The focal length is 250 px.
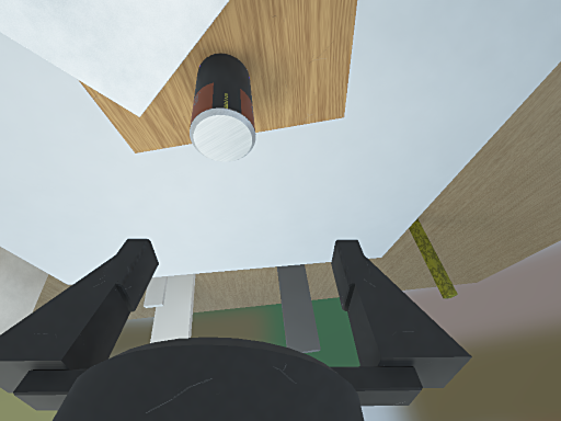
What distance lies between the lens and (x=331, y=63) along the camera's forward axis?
1.067 feet

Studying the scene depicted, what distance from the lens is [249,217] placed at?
58.9 centimetres

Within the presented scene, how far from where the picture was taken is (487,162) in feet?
6.372

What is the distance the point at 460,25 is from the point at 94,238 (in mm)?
764

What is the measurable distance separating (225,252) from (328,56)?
1.816ft

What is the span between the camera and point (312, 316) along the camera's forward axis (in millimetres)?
1841

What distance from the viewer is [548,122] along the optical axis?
167.4cm

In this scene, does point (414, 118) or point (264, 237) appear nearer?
point (414, 118)

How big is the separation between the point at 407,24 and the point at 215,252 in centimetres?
63.0

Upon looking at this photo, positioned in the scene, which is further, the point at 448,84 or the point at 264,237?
the point at 264,237

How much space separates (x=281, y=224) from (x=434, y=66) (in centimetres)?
42.3

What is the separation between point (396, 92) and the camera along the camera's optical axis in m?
0.372

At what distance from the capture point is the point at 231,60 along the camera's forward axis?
0.956ft

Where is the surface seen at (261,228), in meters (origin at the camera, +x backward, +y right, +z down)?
(-0.635, -0.049, 0.046)

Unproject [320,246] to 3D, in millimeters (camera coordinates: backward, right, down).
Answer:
(-758, 121, 108)

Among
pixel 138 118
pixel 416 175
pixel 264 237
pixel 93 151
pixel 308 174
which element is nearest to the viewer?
pixel 138 118

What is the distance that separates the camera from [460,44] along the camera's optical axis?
0.327 m
